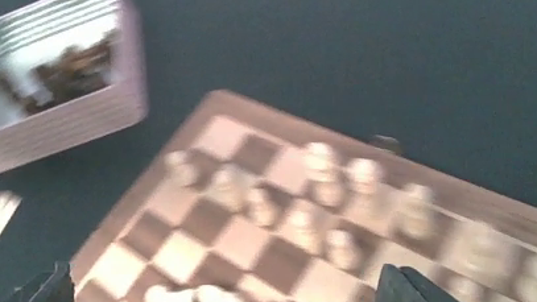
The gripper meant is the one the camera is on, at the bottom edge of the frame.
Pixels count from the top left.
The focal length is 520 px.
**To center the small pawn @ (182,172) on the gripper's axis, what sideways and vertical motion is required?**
left: 2.7 cm, then down: 12.1 cm

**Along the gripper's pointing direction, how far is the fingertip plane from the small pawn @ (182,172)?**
about 23.7 cm

